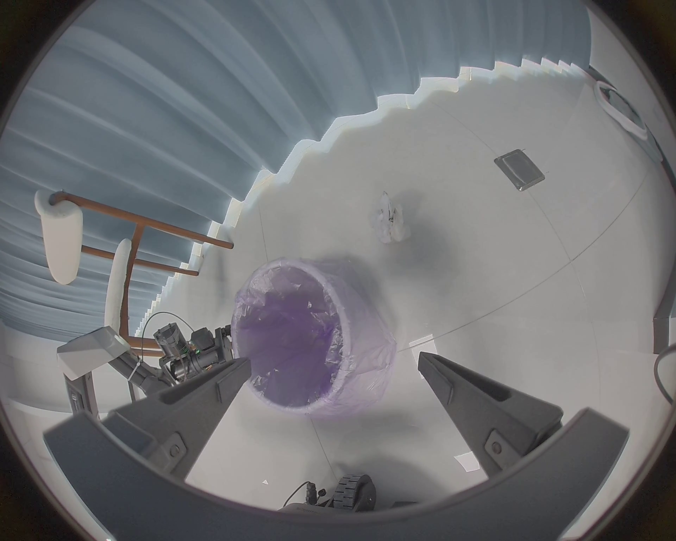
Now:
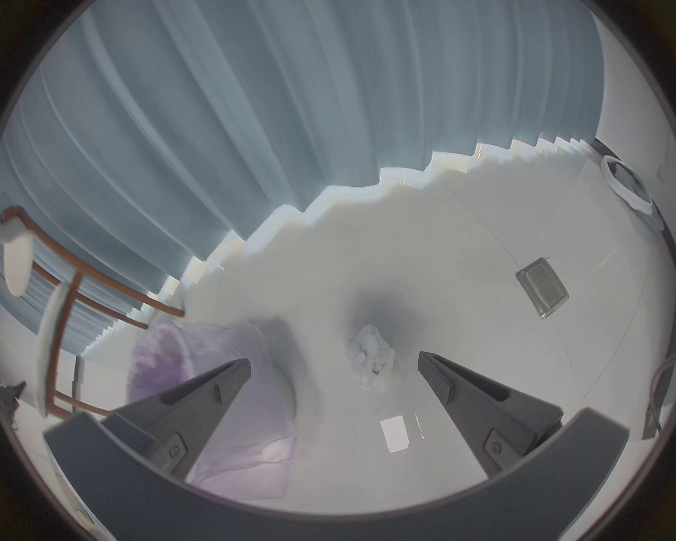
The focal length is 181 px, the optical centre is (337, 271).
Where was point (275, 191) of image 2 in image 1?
[293, 129]
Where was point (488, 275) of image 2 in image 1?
[471, 162]
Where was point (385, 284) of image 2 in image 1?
[392, 177]
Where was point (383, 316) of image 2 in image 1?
[393, 197]
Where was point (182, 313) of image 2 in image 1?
[232, 245]
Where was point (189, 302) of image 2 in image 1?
[234, 237]
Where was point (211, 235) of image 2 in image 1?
[245, 177]
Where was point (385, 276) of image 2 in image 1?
[391, 172]
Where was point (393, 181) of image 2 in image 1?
[389, 106]
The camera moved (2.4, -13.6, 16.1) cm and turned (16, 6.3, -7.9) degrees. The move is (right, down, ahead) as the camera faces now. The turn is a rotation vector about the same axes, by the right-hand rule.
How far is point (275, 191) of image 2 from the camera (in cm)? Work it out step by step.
In image 1: (293, 129)
Lens distortion: too large to triangulate
Depth by eye ≈ 53.6 cm
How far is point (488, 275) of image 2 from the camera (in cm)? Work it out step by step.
In image 1: (471, 162)
Lens distortion: too large to triangulate
Depth by eye ≈ 32.4 cm
